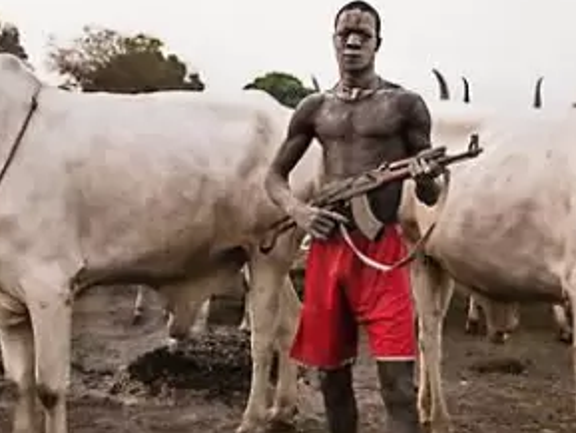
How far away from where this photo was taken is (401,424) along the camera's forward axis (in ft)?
14.4

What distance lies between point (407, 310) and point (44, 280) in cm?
205

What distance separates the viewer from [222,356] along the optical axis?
8971mm

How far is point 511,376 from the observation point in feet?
29.4

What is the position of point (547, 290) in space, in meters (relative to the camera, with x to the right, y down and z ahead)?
(1.35, 0.38, 5.47)

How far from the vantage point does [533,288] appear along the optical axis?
554 cm

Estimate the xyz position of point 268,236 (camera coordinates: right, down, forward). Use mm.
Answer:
(-114, 116, 6172)

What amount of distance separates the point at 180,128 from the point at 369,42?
1.89 m

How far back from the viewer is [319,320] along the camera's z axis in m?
4.66

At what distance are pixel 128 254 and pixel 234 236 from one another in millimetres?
656

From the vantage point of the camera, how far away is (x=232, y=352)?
9164 mm

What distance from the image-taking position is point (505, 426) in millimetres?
7175

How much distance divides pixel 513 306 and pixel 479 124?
3.71 ft

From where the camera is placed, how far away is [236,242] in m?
6.21

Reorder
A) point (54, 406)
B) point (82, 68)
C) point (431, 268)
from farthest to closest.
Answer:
point (82, 68) > point (431, 268) > point (54, 406)

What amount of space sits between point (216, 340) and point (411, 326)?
18.0 ft

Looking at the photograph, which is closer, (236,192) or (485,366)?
(236,192)

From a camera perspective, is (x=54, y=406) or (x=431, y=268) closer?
(x=54, y=406)

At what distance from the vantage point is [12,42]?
3159 centimetres

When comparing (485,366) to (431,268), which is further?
(485,366)

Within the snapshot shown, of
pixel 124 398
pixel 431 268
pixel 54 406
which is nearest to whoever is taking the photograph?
pixel 54 406

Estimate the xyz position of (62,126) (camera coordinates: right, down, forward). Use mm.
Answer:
(-1223, -487, 5852)

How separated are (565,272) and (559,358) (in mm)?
4931
